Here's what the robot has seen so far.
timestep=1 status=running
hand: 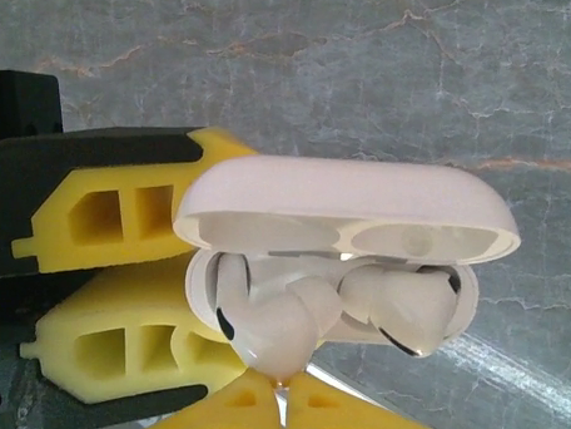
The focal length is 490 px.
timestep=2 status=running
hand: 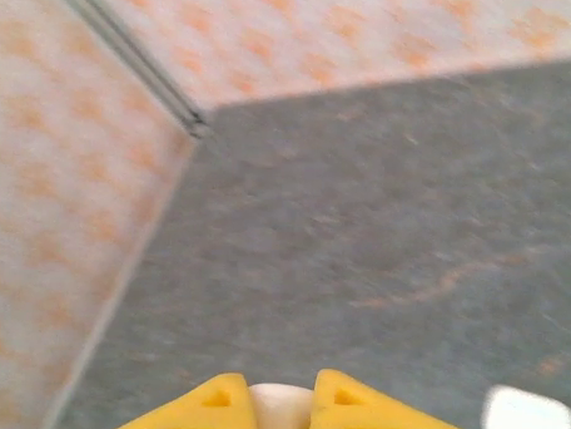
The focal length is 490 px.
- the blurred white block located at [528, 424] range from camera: 0.351 m
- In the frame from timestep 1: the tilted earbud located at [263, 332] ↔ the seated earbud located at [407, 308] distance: 0.027 m
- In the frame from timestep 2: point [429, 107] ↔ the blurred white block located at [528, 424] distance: 0.376 m
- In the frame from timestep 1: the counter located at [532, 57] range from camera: 0.275 m
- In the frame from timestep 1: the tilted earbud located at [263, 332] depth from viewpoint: 0.089 m
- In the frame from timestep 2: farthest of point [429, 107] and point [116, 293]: Point [116, 293]
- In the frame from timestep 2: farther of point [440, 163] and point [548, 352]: Point [440, 163]
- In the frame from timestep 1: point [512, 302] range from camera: 0.296 m
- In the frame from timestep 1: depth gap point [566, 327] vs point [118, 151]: 0.191 m
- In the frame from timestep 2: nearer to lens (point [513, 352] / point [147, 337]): Point [513, 352]
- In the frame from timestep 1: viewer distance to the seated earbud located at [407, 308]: 0.091 m
